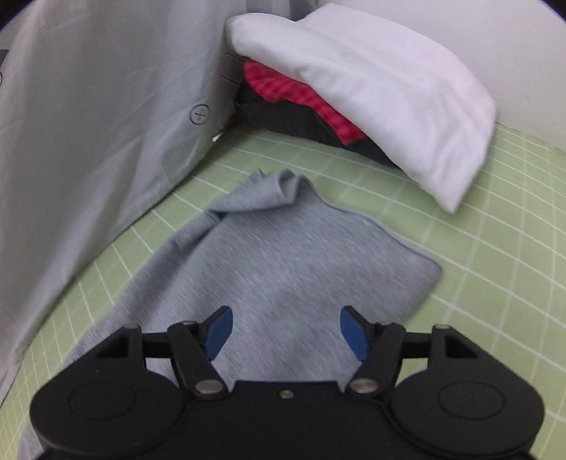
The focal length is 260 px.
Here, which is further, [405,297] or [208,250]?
[208,250]

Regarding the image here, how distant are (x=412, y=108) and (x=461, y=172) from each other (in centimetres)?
7.0

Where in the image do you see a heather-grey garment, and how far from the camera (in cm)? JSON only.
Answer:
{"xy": [283, 269], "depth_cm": 21.8}

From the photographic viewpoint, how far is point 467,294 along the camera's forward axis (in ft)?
0.55

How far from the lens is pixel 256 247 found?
0.24 metres

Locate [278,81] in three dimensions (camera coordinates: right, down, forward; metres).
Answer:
(-0.012, -0.192, 0.267)

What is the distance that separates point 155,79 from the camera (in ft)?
0.82

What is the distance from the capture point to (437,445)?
0.03 m

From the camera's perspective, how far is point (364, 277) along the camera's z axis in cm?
19.8

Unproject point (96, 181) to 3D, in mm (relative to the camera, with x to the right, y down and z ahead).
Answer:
(-250, -82, 268)

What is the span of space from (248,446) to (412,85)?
28.9cm

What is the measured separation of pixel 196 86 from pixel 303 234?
0.772 ft

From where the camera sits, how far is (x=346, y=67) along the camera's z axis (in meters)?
0.20

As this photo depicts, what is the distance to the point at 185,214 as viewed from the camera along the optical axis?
0.994ft

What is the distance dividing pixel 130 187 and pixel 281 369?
11.79 inches

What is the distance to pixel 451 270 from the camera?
0.601 ft

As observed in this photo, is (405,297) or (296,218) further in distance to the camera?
(296,218)

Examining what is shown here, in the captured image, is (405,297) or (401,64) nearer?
(405,297)
